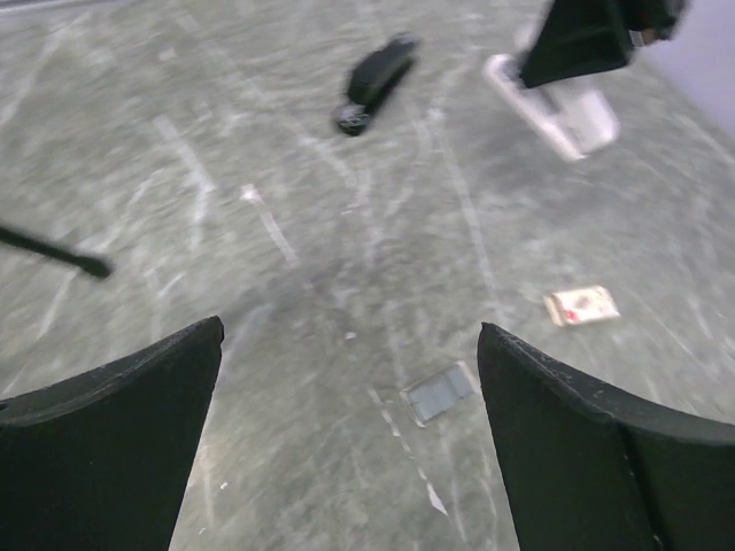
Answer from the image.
Please compute the straight-line distance between the spot at column 494, row 274 and the spot at column 53, row 455. [metres] Answer in JSON. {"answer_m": 0.395}
Given the spot at column 376, row 498 and the spot at column 53, row 455, return the one closer to the camera. Answer in JSON. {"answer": "spot at column 53, row 455"}
Of the spot at column 289, row 528 and the spot at column 333, row 302, is the latter farther from the camera? Answer in JSON. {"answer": true}
The spot at column 570, row 156 is how far from the camera? [metres] Answer in JSON. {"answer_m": 0.338}
So which is further, the spot at column 494, row 274 or the spot at column 287, row 344? Answer in JSON. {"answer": "spot at column 494, row 274"}
